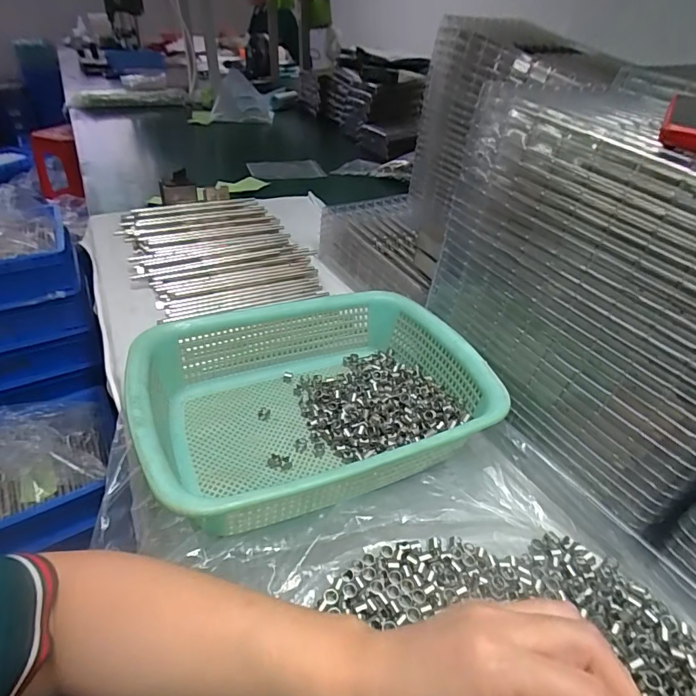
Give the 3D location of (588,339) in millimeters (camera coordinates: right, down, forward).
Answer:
(178, -7, 331)

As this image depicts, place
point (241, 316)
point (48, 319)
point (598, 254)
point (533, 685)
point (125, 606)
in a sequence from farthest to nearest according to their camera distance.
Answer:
point (48, 319), point (241, 316), point (598, 254), point (125, 606), point (533, 685)

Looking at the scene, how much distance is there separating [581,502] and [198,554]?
304mm

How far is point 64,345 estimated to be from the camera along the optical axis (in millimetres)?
1077

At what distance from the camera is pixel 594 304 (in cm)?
31.9

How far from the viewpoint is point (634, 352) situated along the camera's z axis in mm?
308

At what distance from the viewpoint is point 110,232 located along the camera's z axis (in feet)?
2.482

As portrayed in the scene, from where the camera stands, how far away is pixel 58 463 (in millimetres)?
863

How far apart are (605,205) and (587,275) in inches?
1.87

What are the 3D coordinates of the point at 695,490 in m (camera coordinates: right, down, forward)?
(0.230, 0.094, 0.296)

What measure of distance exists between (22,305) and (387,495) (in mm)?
989

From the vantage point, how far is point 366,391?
45.2 cm

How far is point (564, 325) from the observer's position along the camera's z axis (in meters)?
0.345

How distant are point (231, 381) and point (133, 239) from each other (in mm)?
388

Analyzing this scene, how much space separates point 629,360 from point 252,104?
1482 mm

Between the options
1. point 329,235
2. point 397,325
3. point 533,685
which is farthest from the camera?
point 329,235

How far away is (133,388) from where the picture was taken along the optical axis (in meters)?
0.349

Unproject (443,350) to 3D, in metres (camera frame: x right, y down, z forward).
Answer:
(0.098, 0.003, 0.460)

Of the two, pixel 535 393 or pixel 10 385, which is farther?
pixel 10 385

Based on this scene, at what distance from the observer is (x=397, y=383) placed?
0.466 m

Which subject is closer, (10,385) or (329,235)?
(329,235)

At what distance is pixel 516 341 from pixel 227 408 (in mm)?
280

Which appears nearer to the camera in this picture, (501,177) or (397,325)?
(501,177)
